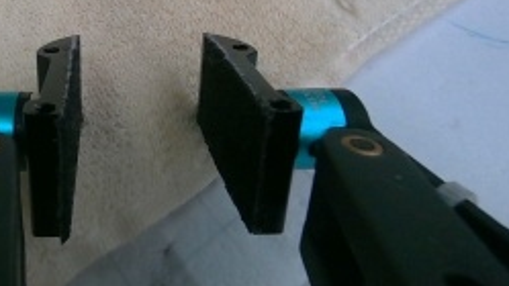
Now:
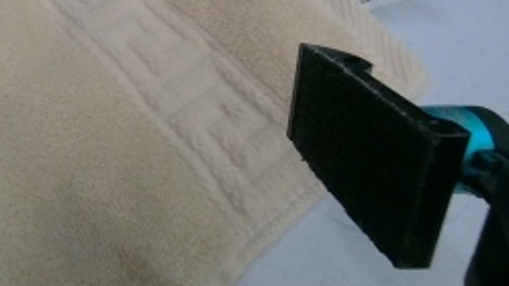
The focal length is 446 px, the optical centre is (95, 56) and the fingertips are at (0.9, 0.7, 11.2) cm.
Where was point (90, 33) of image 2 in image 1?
out of view
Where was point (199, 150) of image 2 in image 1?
out of view
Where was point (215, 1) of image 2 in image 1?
out of view
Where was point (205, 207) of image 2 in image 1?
[306, 4]
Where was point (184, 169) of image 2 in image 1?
out of view
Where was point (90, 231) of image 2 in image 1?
[168, 19]
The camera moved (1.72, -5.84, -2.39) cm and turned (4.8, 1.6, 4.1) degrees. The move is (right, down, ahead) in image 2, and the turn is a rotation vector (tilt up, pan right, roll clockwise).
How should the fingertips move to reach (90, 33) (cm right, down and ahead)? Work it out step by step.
Match in image 1: out of view, so can't triangulate
Estimated depth ~ 18.8 cm
Right of the camera = (x - centre x) * depth / focal length = (90 - 95) * 18.8 / 446 = -0.2 cm
Down from the camera = (y - centre y) * depth / focal length = (33 - 56) * 18.8 / 446 = -1.0 cm
Offset = (right, down, depth) - fingertips = (-0.2, -1.0, 18.8) - (0.9, 0.7, 11.2) = (-1.1, -1.7, 7.6) cm
If I closed now, would that point be between the fingertips? no
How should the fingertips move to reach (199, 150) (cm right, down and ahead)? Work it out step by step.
Match in image 1: out of view, so can't triangulate
Estimated depth ~ 15.9 cm
Right of the camera = (x - centre x) * depth / focal length = (199 - 95) * 15.9 / 446 = 3.7 cm
Down from the camera = (y - centre y) * depth / focal length = (150 - 56) * 15.9 / 446 = 3.4 cm
Offset = (right, down, depth) - fingertips = (3.7, 3.4, 15.9) - (0.9, 0.7, 11.2) = (2.8, 2.7, 4.7) cm
If I closed now, would that point be between the fingertips? no
